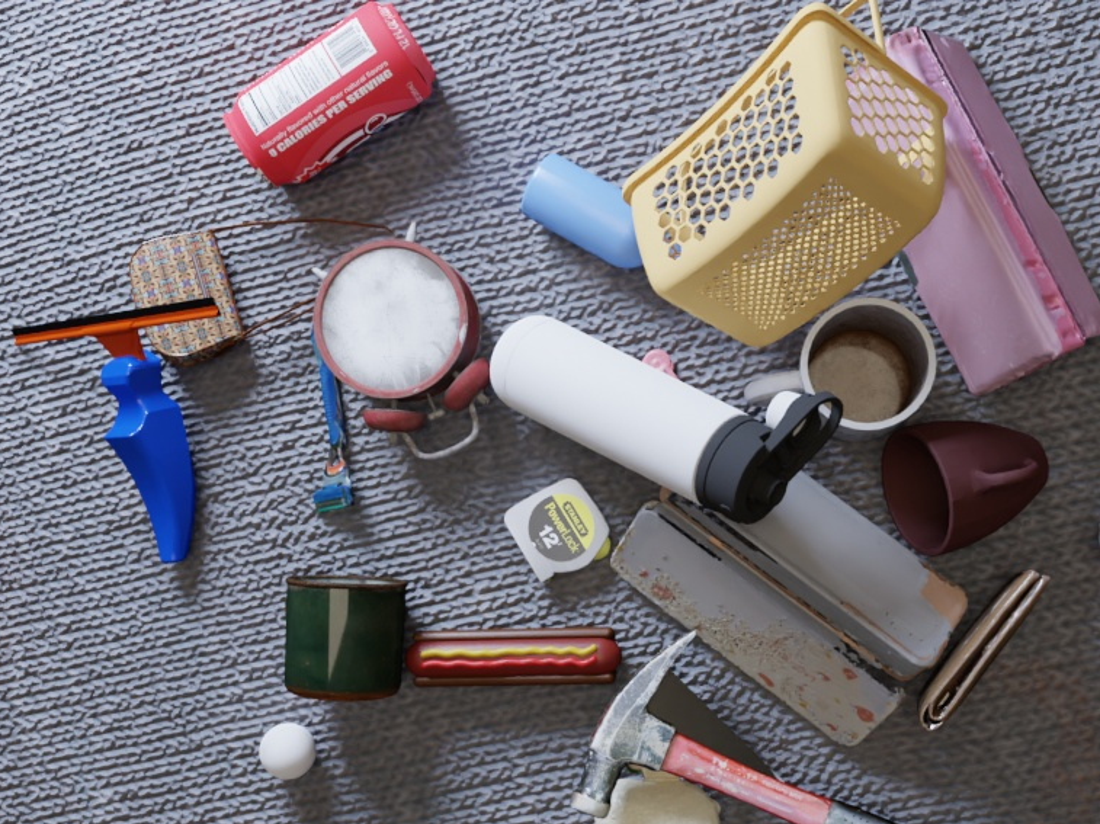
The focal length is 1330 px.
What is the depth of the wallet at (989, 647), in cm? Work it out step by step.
Opposite edges: (1039, 572), (921, 724)
Physical size ≈ 12.5 cm
Apparent size = √((1039 − 921)² + (724 − 572)²) = 192 px
Depth = focal length × physical size / apparent size = 1330 × 12.5 / 192 = 86.6 cm
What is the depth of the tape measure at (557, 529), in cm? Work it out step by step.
Opposite edges: (521, 551), (599, 509)
Physical size ≈ 6.3 cm
Apparent size = √((599 − 521)² + (551 − 509)²) = 89 px
Depth = focal length × physical size / apparent size = 1330 × 6.3 / 89 = 94.1 cm
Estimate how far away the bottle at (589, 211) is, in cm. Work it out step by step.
Opposite edges: (523, 194), (641, 258)
Physical size ≈ 9.4 cm
Apparent size = √((641 − 523)² + (258 − 194)²) = 134 px
Depth = focal length × physical size / apparent size = 1330 × 9.4 / 134 = 93.3 cm
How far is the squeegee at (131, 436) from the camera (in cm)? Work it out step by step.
Opposite edges: (161, 304), (163, 562)
Physical size ≈ 18.7 cm
Apparent size = √((163 − 161)² + (562 − 304)²) = 258 px
Depth = focal length × physical size / apparent size = 1330 × 18.7 / 258 = 96.4 cm
